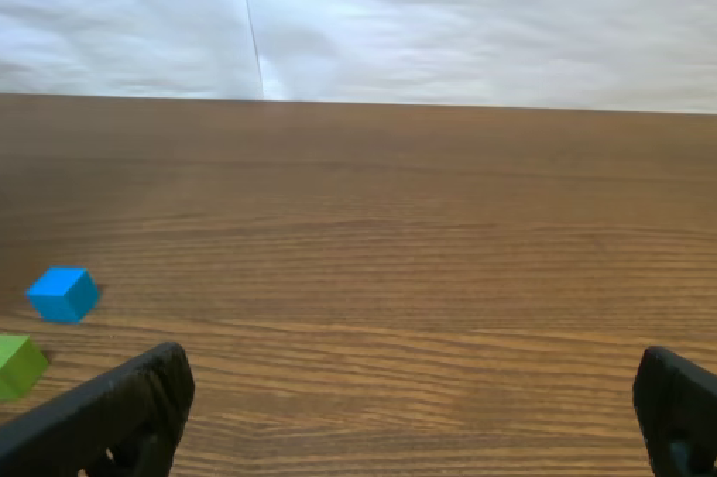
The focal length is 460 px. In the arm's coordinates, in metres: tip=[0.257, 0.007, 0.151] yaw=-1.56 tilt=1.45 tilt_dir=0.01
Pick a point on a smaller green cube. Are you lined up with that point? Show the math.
Smaller green cube: pixel (4, 364)
Going straight down, the gripper lands: below the image
Offset right in the image ≈ -0.229 m
Offset up in the image ≈ 0.098 m
Image right, in the arm's axes = (cos(yaw), sin(yaw)) = (cos(-1.56), sin(-1.56)) = (0.011, -1.000)
Image up, in the arm's axes = (-sin(yaw), cos(yaw)) = (1.000, 0.011)
Move = offset right * image right + offset up * image up = -0.229 * (0.011, -1.000) + 0.098 * (1.000, 0.011) = (0.095, 0.230) m
New position = tip + move = (0.257, 0.007) + (0.095, 0.230) = (0.352, 0.237) m
Distance to move = sqrt(0.095^2 + 0.230^2) = 0.249 m
Lined up (within 0.02 m)? 0.249 >= 0.02, so no
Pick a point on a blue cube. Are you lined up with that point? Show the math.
Blue cube: pixel (64, 294)
Going straight down, the gripper lands: below the image
Offset right in the image ≈ -0.230 m
Offset up in the image ≈ 0.153 m
Image right, in the arm's axes = (cos(yaw), sin(yaw)) = (cos(-1.56), sin(-1.56)) = (0.011, -1.000)
Image up, in the arm's axes = (-sin(yaw), cos(yaw)) = (1.000, 0.011)
Move = offset right * image right + offset up * image up = -0.230 * (0.011, -1.000) + 0.153 * (1.000, 0.011) = (0.150, 0.232) m
New position = tip + move = (0.257, 0.007) + (0.150, 0.232) = (0.407, 0.239) m
Distance to move = sqrt(0.150^2 + 0.232^2) = 0.276 m
Lined up (within 0.02 m)? 0.276 >= 0.02, so no
